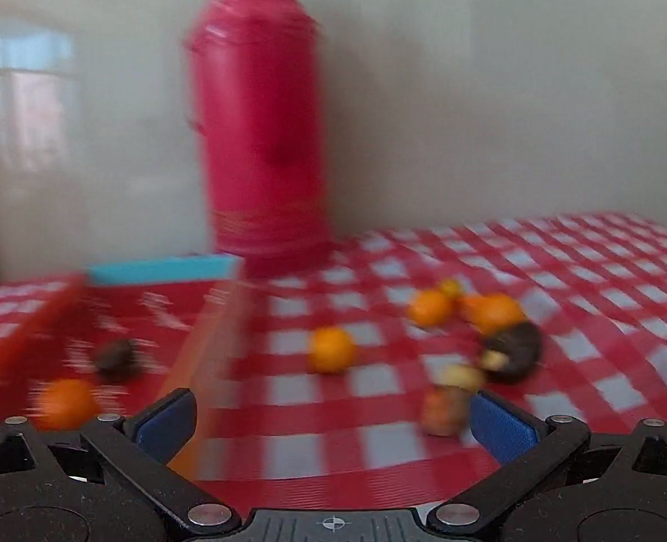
> Please tell me the depth of the counter at (588, 296) as seen from the camera. Measure in centimeters. Tell me briefly.
37.4 cm, roughly.
> closer to camera: point (530, 115) or the dark fruit at (518, 352)? Tell me briefly.
The dark fruit at (518, 352) is closer to the camera.
> For this image, determine the depth of point (171, 110). Measure in centimeters. Tell me briefly.
Roughly 53.5 cm from the viewpoint.
> Which is further off, point (658, 211) or point (395, 451)? Tell me briefly.
I think point (658, 211).
> Compare the depth of point (598, 247) and point (217, 374); which is closer to the camera? Tell me briefly.
I'd say point (217, 374).
> What's the z-distance of point (47, 234) from the camera? Measure in centimeters. Tell me briefly.
About 56.4 cm.
